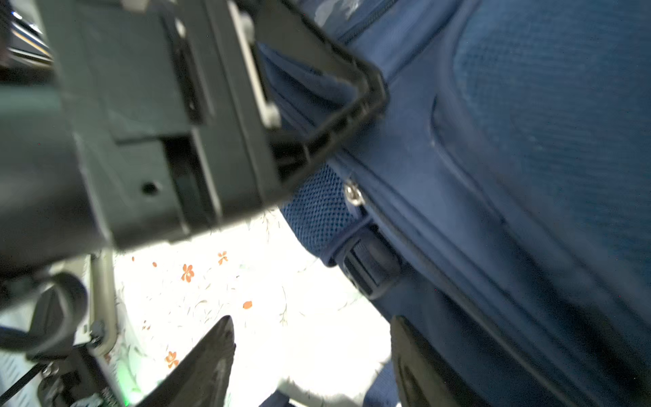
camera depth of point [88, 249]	67 millimetres
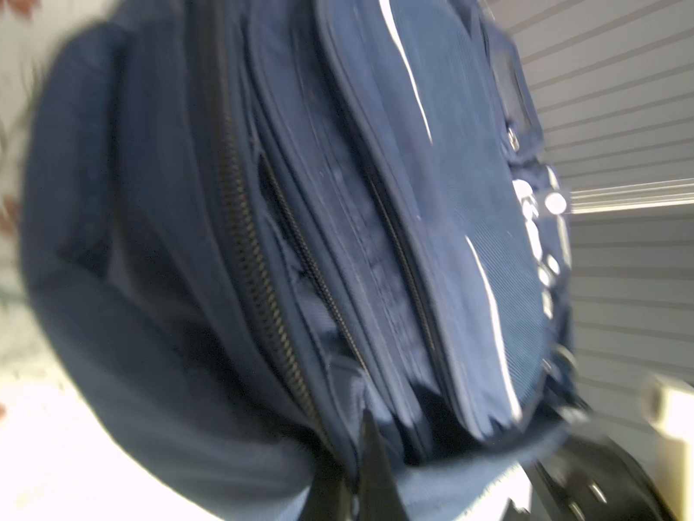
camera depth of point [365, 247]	98 millimetres
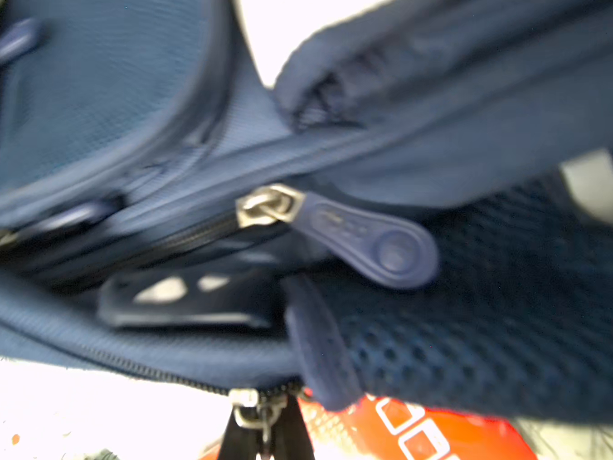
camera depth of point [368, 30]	67 millimetres
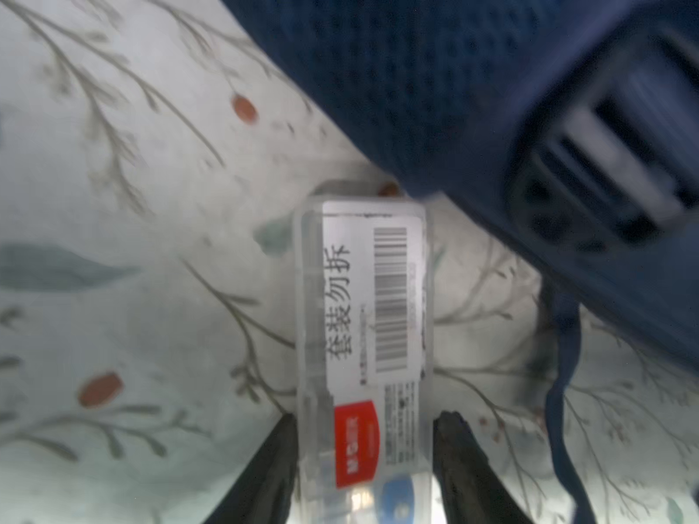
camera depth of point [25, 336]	81 millimetres
